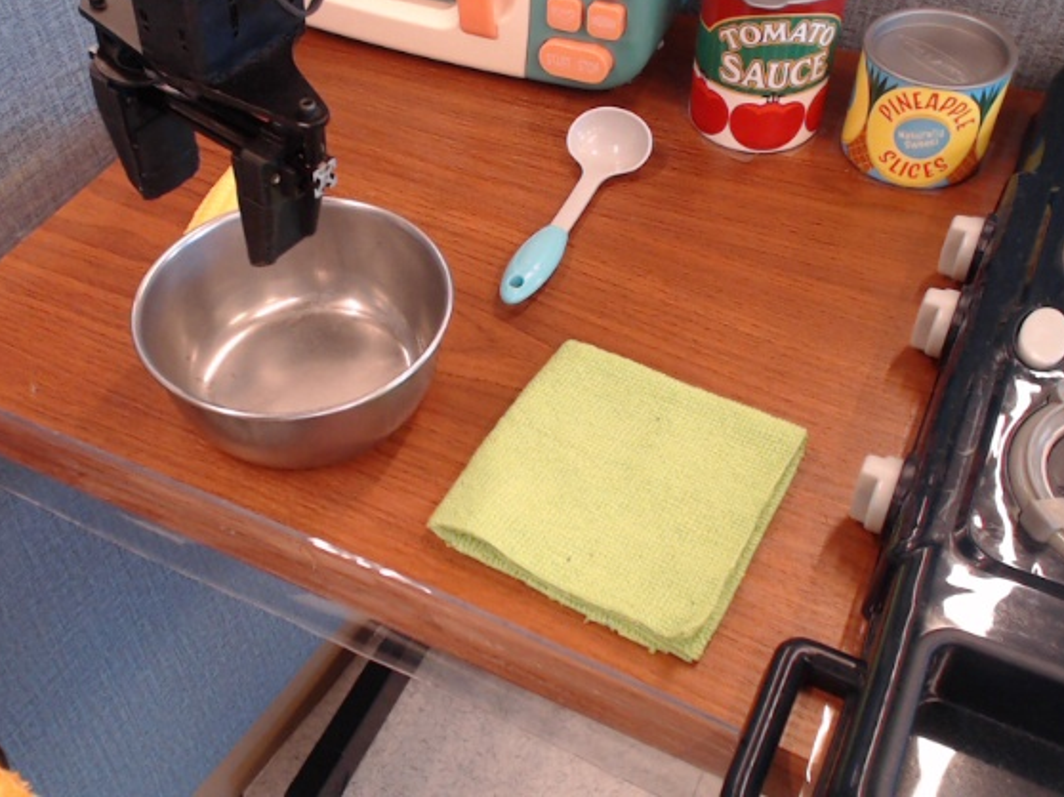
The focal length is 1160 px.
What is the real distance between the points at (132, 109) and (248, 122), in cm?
4.6
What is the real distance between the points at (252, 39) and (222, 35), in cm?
1.3
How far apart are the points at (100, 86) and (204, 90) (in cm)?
5.3
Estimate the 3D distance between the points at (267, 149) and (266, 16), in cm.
4.1
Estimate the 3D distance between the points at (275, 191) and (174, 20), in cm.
5.8
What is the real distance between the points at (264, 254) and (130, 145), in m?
0.062
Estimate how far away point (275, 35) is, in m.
0.363
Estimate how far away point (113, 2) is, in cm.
37.7
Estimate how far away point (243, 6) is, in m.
0.345
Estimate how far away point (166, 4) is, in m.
0.334
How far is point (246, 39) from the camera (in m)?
0.353
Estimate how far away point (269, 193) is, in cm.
35.7
